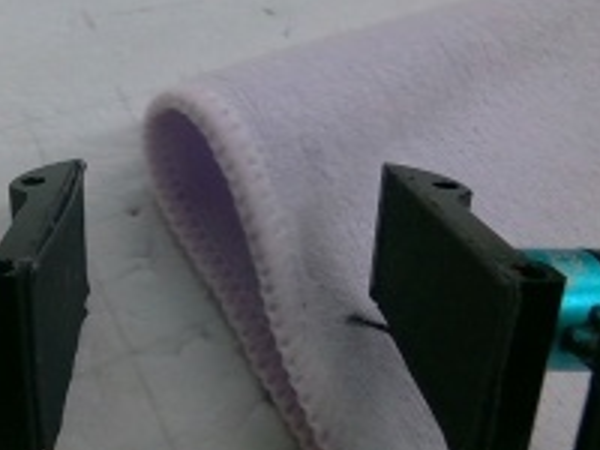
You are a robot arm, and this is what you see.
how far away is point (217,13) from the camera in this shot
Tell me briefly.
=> 0.149m.
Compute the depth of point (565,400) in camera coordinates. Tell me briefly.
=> Approximately 0.112m.
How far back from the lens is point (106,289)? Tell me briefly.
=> Somewhere near 0.107m.
